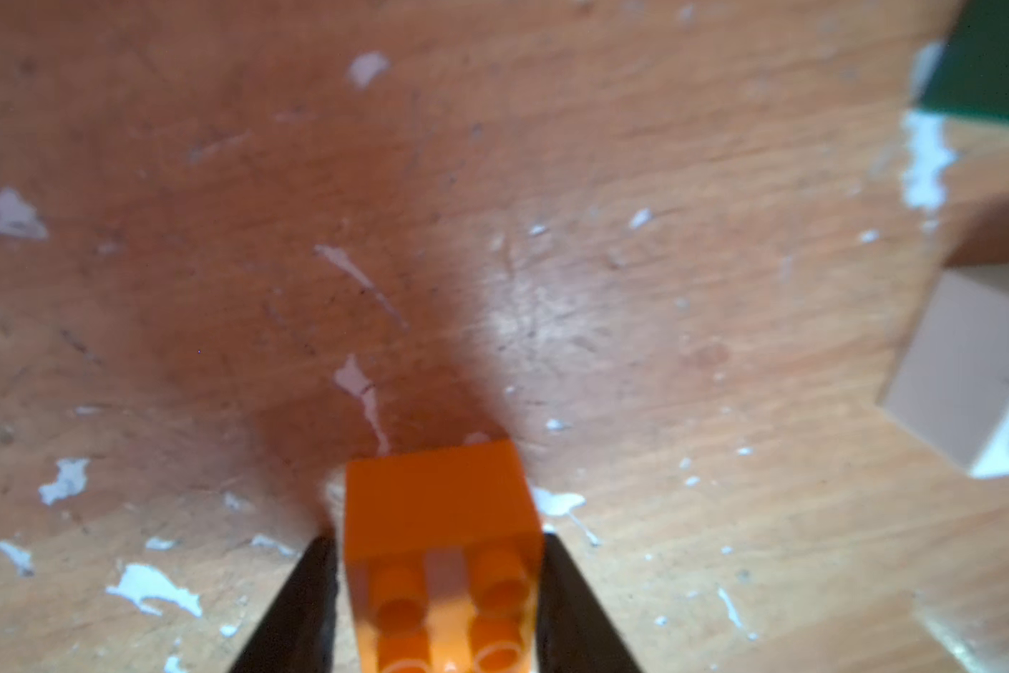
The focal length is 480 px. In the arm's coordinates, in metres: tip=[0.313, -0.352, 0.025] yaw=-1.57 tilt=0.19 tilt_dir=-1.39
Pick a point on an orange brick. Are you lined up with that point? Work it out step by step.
Orange brick: pixel (438, 512)
Where the gripper would land: (433, 561)
Error right in the picture ~ 0.000 m
Error up in the picture ~ 0.020 m
Picture right, in the arm's axes = (cos(yaw), sin(yaw)) = (cos(-1.57), sin(-1.57)) = (0.001, -1.000)
Picture up, in the arm's axes = (-sin(yaw), cos(yaw)) = (1.000, 0.001)
Move = error right * picture right + error up * picture up = 0.000 * (0.001, -1.000) + 0.020 * (1.000, 0.001) = (0.020, 0.000) m
New position = tip + move = (0.313, -0.352) + (0.020, 0.000) = (0.333, -0.352) m
Distance to move = sqrt(0.020**2 + 0.000**2) = 0.02000 m
Lined up (within 0.02 m)? 0.02000 >= 0.02, so no
